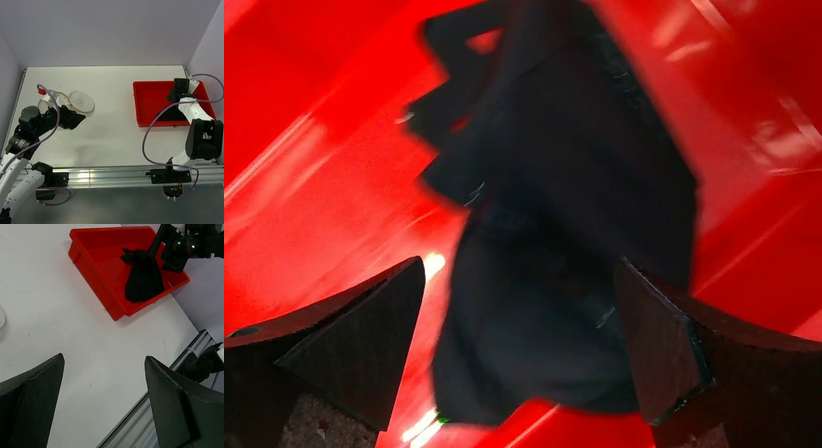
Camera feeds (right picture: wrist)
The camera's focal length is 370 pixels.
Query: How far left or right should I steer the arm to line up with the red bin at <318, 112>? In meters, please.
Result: 0.130 metres to the left.
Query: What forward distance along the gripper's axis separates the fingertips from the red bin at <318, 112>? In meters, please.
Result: Approximately 0.118 metres.
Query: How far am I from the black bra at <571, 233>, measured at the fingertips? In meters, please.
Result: Approximately 0.089 metres.
